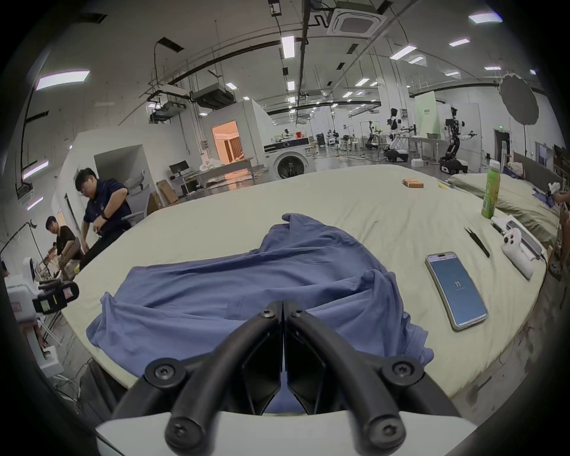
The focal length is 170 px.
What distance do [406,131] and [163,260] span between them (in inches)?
215.02

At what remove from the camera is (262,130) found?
6.423m

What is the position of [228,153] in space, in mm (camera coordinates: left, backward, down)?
(2575, -6940, -3426)

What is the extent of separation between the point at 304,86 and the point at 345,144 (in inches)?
148.55

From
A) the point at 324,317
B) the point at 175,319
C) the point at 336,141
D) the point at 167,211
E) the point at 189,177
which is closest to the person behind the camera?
the point at 324,317

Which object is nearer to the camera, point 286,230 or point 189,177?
point 286,230

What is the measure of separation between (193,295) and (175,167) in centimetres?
645.5

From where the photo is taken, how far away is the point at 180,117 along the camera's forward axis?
4.963 meters

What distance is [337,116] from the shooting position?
662.7cm

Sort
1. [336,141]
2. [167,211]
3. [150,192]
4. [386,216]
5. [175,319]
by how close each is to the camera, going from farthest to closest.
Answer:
1. [336,141]
2. [150,192]
3. [167,211]
4. [386,216]
5. [175,319]

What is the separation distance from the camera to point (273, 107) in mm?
7186

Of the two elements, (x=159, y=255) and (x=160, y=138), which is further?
(x=160, y=138)

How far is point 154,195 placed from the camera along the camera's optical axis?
436.5 cm

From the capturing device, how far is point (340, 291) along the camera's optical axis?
0.731 ft

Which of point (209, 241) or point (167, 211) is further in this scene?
point (167, 211)

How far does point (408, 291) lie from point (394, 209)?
299mm

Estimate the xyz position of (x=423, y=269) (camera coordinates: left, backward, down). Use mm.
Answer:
(-240, -223, 71)

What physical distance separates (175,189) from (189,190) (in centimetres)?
56.2

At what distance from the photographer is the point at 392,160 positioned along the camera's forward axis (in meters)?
3.820

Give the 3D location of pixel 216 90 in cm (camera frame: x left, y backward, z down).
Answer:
(227.8, -409.2, -458.2)

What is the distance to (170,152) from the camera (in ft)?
16.322

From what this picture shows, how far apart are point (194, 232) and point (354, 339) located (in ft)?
1.979

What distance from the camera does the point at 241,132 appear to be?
6.033m
